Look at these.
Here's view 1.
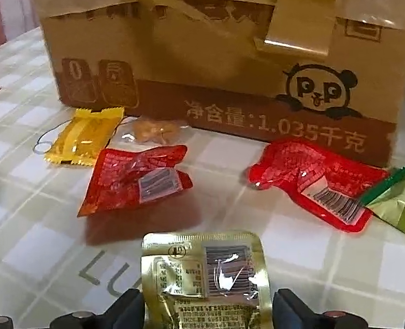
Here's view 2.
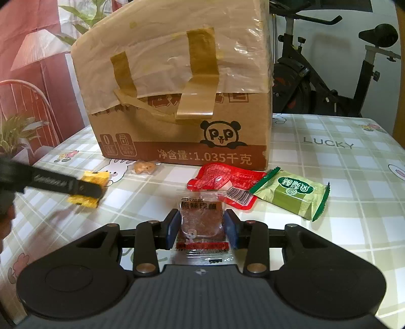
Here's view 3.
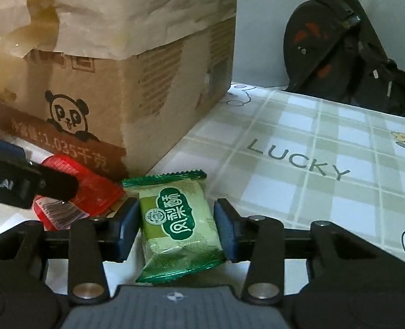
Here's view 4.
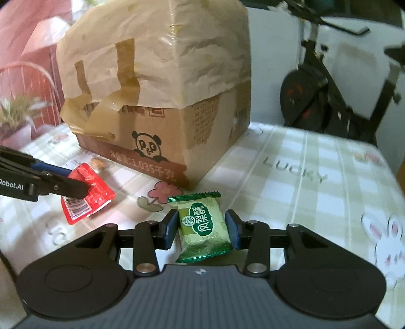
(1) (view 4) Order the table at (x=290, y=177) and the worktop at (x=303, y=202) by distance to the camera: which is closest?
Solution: The worktop
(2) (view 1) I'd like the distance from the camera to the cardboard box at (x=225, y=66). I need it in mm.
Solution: 243 millimetres
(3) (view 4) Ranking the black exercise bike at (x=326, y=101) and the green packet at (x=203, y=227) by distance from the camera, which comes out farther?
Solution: The black exercise bike
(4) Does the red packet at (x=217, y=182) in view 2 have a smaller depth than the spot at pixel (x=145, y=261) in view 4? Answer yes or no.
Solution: No
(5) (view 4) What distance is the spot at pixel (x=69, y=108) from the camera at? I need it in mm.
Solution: 162 millimetres
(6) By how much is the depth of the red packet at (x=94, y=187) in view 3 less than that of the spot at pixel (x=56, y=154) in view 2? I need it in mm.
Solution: 209 millimetres
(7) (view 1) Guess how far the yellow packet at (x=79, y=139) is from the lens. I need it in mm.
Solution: 269 millimetres
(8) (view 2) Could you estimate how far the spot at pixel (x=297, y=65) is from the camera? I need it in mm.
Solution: 934 millimetres
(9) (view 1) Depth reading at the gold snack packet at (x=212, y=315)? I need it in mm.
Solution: 122 millimetres
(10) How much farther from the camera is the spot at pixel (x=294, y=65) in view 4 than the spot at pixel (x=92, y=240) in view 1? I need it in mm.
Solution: 1012 millimetres
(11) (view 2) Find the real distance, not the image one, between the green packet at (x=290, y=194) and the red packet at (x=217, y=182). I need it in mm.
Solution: 77 millimetres
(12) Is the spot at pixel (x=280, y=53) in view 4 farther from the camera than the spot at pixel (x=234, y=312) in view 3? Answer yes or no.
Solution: Yes
